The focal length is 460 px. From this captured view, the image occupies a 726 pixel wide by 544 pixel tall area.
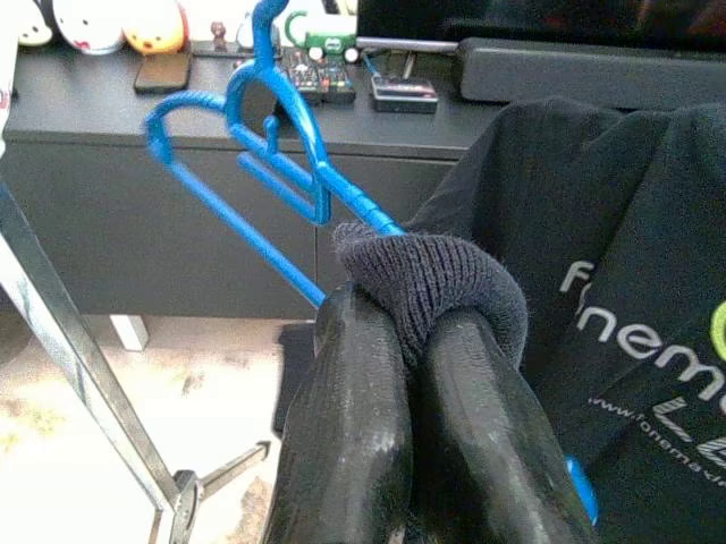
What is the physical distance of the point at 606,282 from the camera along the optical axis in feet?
1.000

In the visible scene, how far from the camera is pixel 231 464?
2.216 feet

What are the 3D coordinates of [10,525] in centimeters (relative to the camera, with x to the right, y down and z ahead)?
(-57.8, 40.6, 74.1)

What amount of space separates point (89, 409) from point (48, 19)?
29.66 inches

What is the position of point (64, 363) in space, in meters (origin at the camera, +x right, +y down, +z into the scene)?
(-0.201, 0.060, 0.301)

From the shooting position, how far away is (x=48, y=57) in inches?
29.98

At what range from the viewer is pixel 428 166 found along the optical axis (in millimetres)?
601

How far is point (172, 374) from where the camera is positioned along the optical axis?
958 millimetres

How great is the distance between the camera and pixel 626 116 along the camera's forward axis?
0.271 metres

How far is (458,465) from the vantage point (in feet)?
0.185

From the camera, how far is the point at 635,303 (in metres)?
0.296

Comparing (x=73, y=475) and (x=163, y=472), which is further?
(x=73, y=475)

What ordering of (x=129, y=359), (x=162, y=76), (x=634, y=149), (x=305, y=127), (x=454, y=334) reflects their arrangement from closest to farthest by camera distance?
(x=454, y=334) < (x=305, y=127) < (x=634, y=149) < (x=162, y=76) < (x=129, y=359)

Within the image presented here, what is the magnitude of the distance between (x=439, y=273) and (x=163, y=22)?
2.898ft

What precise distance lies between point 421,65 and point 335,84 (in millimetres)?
180

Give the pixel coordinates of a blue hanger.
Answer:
[284,146]
